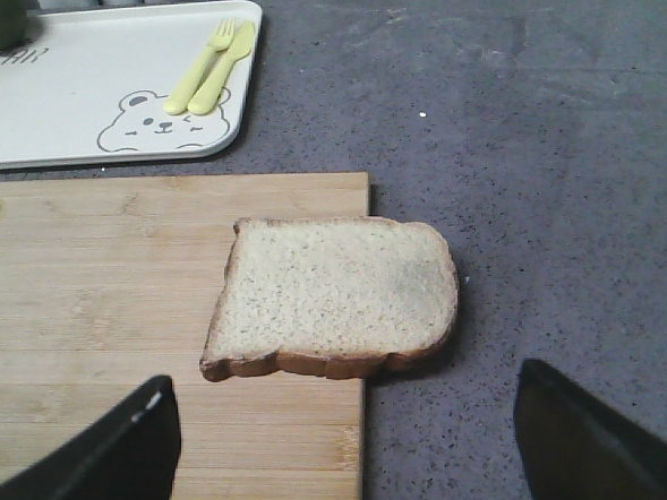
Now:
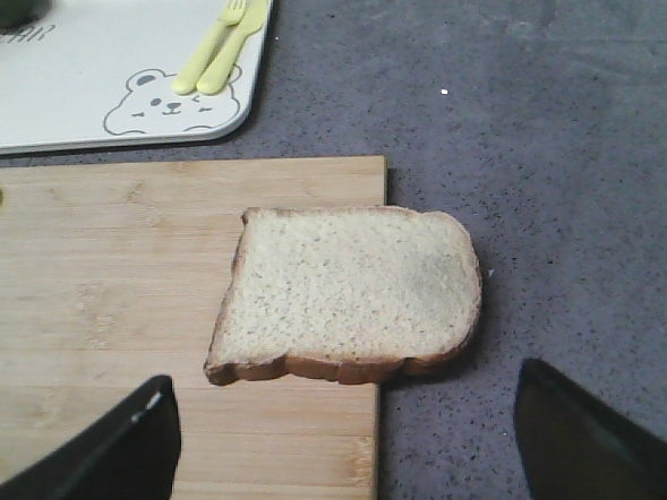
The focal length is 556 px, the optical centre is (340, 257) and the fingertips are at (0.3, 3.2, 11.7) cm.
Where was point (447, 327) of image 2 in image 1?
[427, 325]
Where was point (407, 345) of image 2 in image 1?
[390, 342]
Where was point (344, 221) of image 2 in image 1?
[331, 230]
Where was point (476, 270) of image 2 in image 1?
[453, 275]
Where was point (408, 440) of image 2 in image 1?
[391, 431]
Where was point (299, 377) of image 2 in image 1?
[289, 373]
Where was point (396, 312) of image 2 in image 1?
[380, 312]
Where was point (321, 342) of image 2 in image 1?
[310, 339]
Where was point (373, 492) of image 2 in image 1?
[359, 476]
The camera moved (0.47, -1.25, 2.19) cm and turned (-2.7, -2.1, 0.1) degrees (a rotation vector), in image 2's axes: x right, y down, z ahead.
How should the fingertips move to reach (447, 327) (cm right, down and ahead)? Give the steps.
Same point in image 1: (427, 325)
Lens distortion: small
With the camera's turn undone = (427, 325) rotated by (2.7, 2.1, -0.1) degrees = (448, 299)
Parallax in y = 299 - 327 = -28 px
Pixels from centre = 299 - 257 = 42 px
Depth = (focal length * move down - pixels from centre * move ahead) / parallax = (556 * (-1.25) - 42 * 2.19) / (-28) = (-695 - 91.98) / (-28) = -786.98 / (-28) = 28.1 cm
Right of the camera = (x - centre x) * depth / focal length = (447 - 340) * 28.1 / 556 = 5.4 cm
Down from the camera = (y - centre y) * depth / focal length = (327 - 257) * 28.1 / 556 = 3.5 cm
Offset = (right, down, depth) - fingertips = (5.4, 3.5, 28.1) - (0.3, 3.2, 11.7) = (5.1, 0.3, 16.4) cm
If I closed now, would that point be between the fingertips? no
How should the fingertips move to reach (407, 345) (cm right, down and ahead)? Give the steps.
Same point in image 1: (390, 342)
Lens distortion: small
With the camera's turn undone = (390, 342) rotated by (2.7, 2.1, -0.1) degrees = (410, 316)
Parallax in y = 316 - 345 = -29 px
Pixels from centre = 316 - 257 = 59 px
Depth = (focal length * move down - pixels from centre * move ahead) / parallax = (556 * (-1.25) - 59 * 2.19) / (-29) = (-695 - 129.21) / (-29) = -824.21 / (-29) = 28.4 cm
Right of the camera = (x - centre x) * depth / focal length = (407 - 340) * 28.4 / 556 = 3.4 cm
Down from the camera = (y - centre y) * depth / focal length = (345 - 257) * 28.4 / 556 = 4.5 cm
Offset = (right, down, depth) - fingertips = (3.4, 4.5, 28.4) - (0.3, 3.2, 11.7) = (3.1, 1.3, 16.7) cm
If I closed now, would that point be between the fingertips? no
